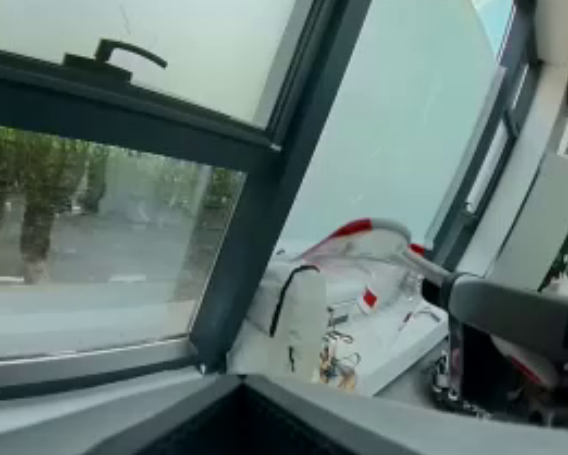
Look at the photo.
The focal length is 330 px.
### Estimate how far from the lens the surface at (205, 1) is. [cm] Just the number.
54.4

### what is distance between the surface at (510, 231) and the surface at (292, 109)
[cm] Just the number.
287.2

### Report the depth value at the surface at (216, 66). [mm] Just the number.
630

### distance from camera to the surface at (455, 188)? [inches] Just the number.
82.5

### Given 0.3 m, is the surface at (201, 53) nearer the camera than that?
No

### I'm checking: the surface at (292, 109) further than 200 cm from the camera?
No

